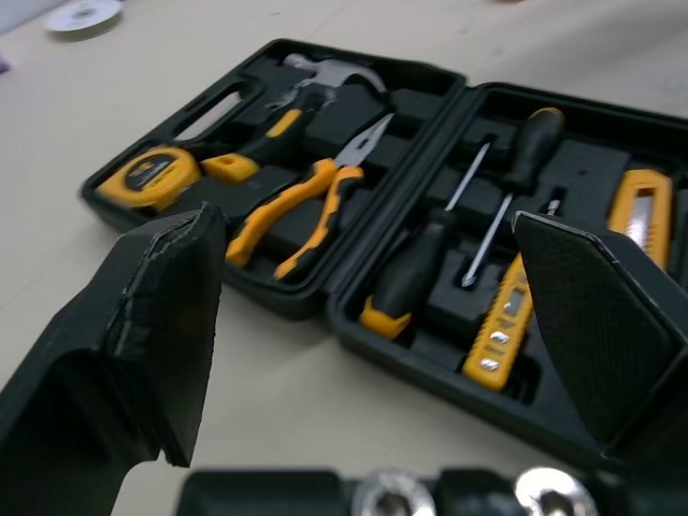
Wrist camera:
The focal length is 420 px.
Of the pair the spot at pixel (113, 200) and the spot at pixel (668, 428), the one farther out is the spot at pixel (113, 200).
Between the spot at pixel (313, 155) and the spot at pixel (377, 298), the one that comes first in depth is the spot at pixel (377, 298).
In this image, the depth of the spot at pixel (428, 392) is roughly 8 inches.
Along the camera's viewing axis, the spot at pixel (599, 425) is 3 inches out.
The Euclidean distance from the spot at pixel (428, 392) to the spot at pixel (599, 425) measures 5 inches.
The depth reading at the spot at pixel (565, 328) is 3 inches.
